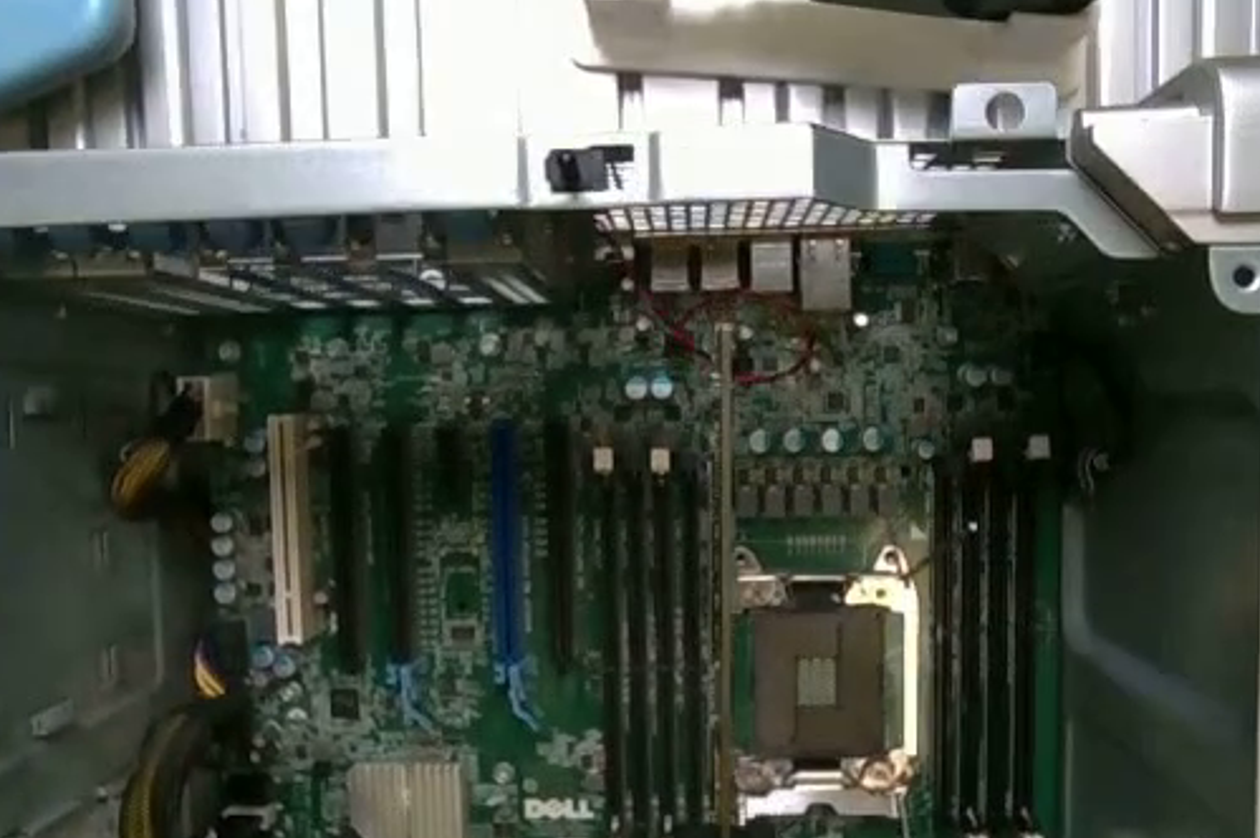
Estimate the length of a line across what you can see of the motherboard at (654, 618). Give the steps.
Physical span ≈ 31.0 cm
Endpoints: (249, 662), (1057, 576)
Apparent span = √((1057 - 249)² + (662 - 576)²) = 813 px
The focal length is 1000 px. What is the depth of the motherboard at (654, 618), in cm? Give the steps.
Depth = focal length × physical span / apparent span = 1000 × 31.0 / 813 = 38.1 cm
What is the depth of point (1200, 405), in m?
0.267
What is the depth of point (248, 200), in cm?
22.4
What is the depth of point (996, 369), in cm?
36.5
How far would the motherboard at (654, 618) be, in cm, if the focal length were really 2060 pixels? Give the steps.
Depth = focal length × physical span / apparent span = 2060 × 31.0 / 813 = 78.5 cm
